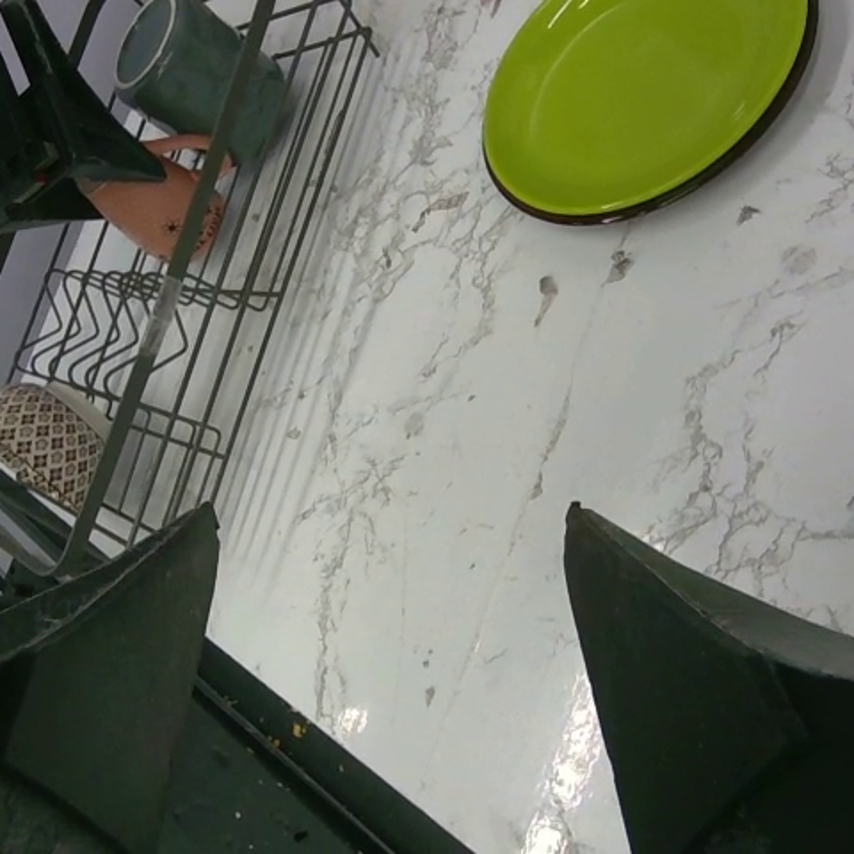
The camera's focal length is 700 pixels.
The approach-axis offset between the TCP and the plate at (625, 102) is twenty-six centimetres.
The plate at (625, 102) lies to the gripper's right.
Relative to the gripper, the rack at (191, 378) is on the left.
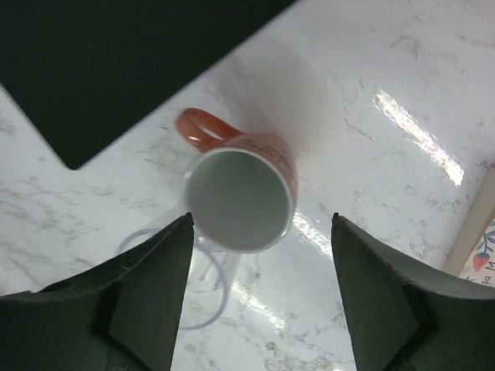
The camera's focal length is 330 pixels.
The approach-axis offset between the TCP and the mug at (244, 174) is ten centimetres.
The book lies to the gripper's right.
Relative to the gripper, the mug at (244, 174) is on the left.
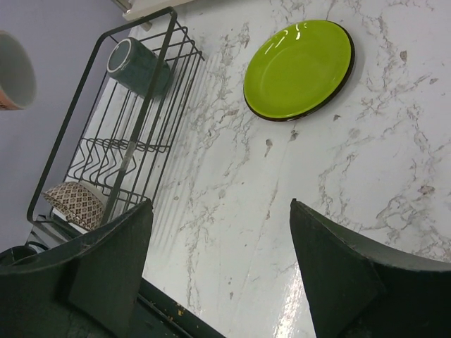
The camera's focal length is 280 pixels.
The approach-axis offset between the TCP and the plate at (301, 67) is twenty-eight centimetres.
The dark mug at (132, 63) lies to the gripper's left.
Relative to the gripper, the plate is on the right.
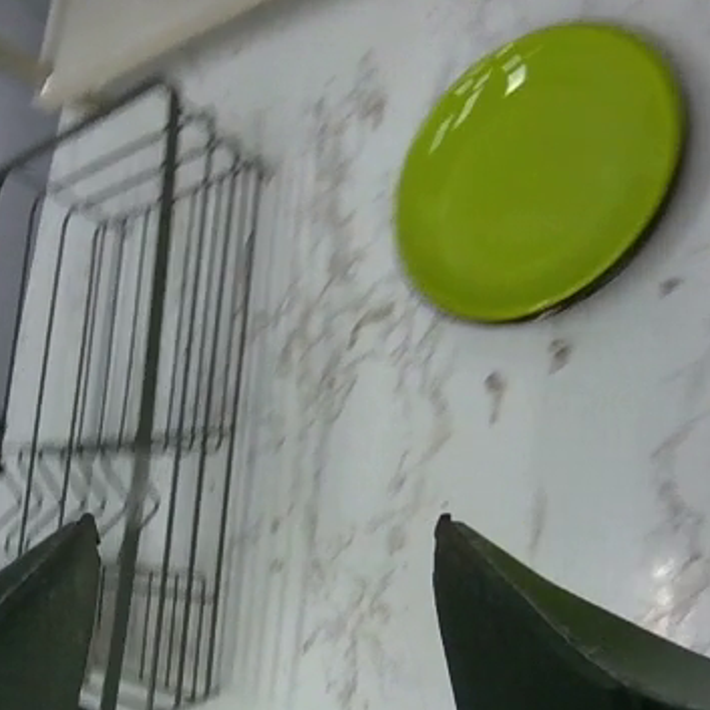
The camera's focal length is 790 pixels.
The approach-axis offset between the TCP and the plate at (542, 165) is twenty-eight centimetres.
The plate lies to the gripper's right.
